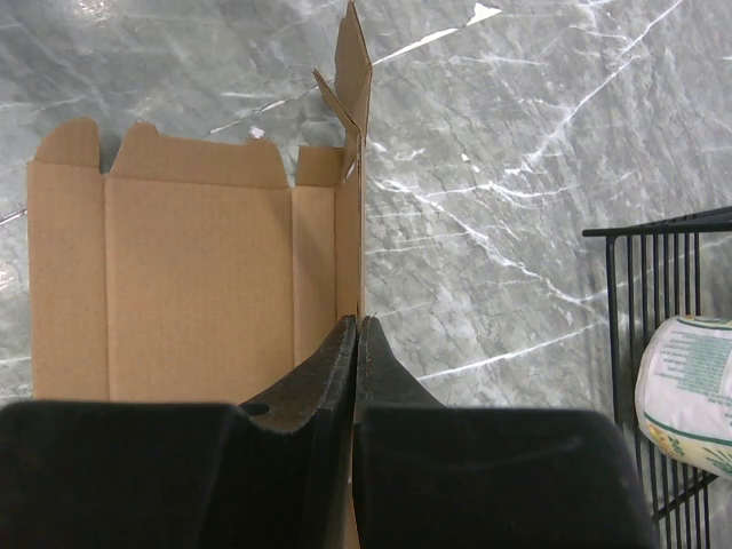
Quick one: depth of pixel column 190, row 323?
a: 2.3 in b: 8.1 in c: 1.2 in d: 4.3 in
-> b
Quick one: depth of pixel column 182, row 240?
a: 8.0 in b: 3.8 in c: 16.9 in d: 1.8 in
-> a
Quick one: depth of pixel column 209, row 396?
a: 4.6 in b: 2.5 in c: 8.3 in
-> c
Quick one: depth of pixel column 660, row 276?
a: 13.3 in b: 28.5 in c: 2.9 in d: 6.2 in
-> a
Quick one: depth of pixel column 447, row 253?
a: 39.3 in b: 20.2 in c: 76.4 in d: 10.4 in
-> d
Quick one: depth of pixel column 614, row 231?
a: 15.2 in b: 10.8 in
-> b
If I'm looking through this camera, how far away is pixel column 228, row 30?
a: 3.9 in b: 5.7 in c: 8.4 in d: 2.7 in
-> c
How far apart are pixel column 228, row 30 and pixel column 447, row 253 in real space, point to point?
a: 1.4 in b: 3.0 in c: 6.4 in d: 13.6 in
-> c
